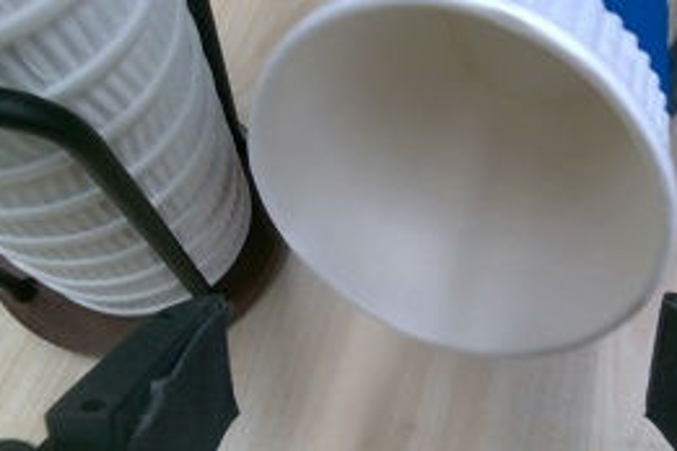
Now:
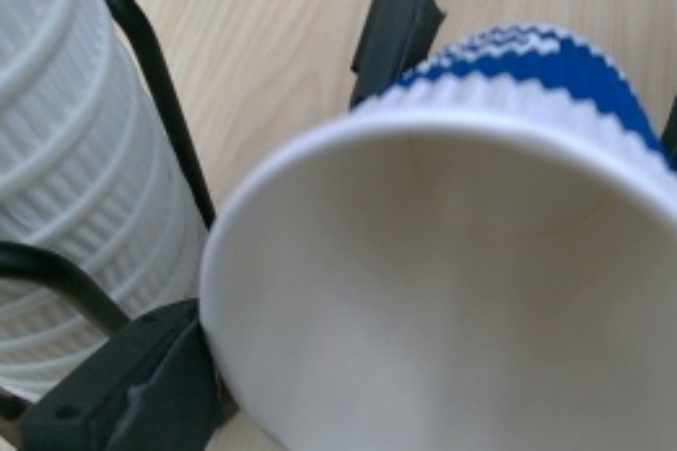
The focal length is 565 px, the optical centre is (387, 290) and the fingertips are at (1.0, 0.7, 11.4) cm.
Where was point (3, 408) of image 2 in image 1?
[15, 288]
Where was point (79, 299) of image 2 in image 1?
[95, 167]
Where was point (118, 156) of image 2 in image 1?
[138, 12]
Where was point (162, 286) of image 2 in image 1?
[179, 169]
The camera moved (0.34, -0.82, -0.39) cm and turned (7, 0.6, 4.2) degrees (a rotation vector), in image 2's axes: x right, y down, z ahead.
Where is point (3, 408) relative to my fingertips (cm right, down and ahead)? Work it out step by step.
Same point in image 1: (15, 288)
Lens distortion: small
Corrected for the turn = (15, 288) rotated by (-7, -0.6, -4.2) degrees = (6, 386)
Shift in y = 386 − 408 = -22 px
Pixels from centre = 386 − 290 = 96 px
Depth = (focal length × move down − pixels from centre × move ahead) ÷ shift = (565 × (-0.82) − 96 × (-0.39)) ÷ (-22) = (-463.3 − (-37.44)) ÷ (-22) = -425.86 ÷ (-22) = 19.4 cm
Right of the camera = (x − centre x) × depth ÷ focal length = (3 − 387) × 19.4 ÷ 565 = -13.2 cm
Down from the camera = (y − centre y) × depth ÷ focal length = (408 − 290) × 19.4 ÷ 565 = 4.1 cm
Offset = (right, down, depth) − fingertips = (-13.2, 4.1, 19.4) − (1.0, 0.7, 11.4) = (-14.2, 3.4, 8.0) cm
Would closing now pinch that exact spot? no
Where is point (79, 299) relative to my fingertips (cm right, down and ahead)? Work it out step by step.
Same point in image 1: (95, 167)
Lens distortion: small
Corrected for the turn = (95, 167) rotated by (-7, -0.6, -4.2) degrees = (87, 259)
Shift in y = 259 − 299 = -40 px
Pixels from centre = 259 − 290 = -31 px
Depth = (focal length × move down − pixels from centre × move ahead) ÷ shift = (565 × (-0.82) − (-31) × (-0.39)) ÷ (-40) = (-463.3 − 12.09) ÷ (-40) = -475.39 ÷ (-40) = 11.9 cm
Right of the camera = (x − centre x) × depth ÷ focal length = (79 − 387) × 11.9 ÷ 565 = -6.5 cm
Down from the camera = (y − centre y) × depth ÷ focal length = (299 − 290) × 11.9 ÷ 565 = 0.2 cm
Offset = (right, down, depth) − fingertips = (-6.5, 0.2, 11.9) − (1.0, 0.7, 11.4) = (-7.5, -0.5, 0.5) cm
Would closing now pinch that exact spot? no
